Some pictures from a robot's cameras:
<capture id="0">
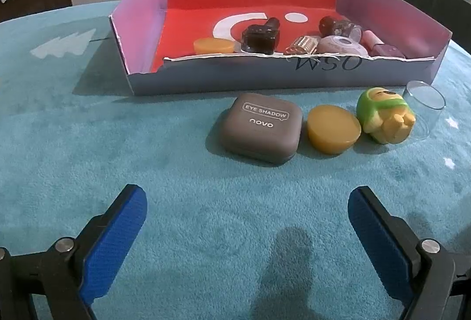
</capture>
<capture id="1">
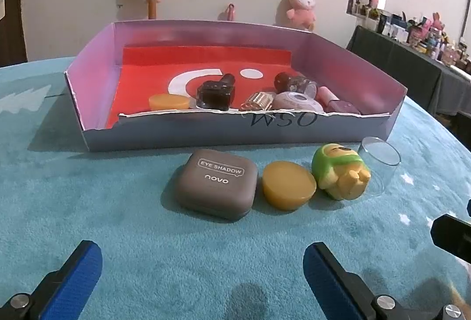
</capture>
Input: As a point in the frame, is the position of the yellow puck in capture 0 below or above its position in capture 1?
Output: above
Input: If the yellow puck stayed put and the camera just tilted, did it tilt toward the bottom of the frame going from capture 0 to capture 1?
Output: no
